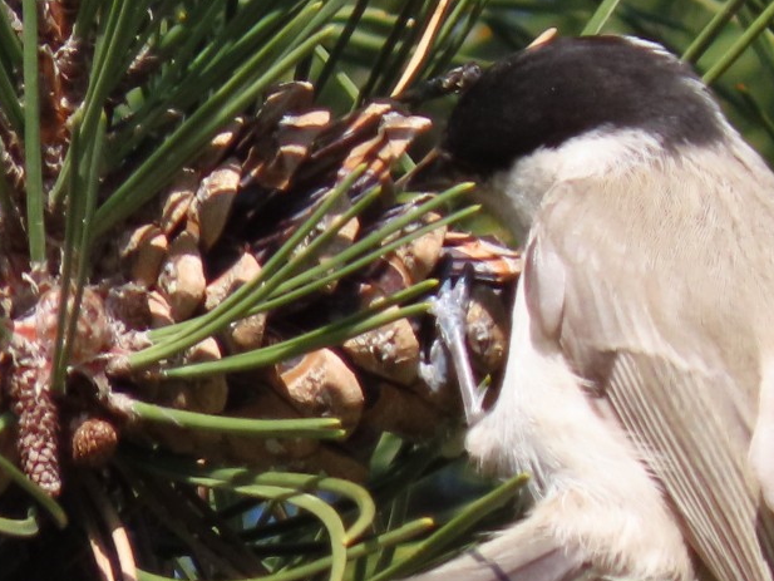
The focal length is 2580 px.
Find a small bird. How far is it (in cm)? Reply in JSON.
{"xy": [634, 415], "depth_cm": 34.4}
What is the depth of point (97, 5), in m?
0.26
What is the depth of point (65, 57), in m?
0.26
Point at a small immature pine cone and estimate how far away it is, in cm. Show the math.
Position in the image: (35, 421)
Opposite edges: (20, 343), (48, 495)
Span in pixels = √((48 − 20)² + (495 − 343)²) = 155 px
Real span ≈ 1.5 cm
Depth = focal length × real span ÷ span in pixels = 2580 × 1.5 ÷ 155 = 25.0 cm
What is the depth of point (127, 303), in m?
0.26
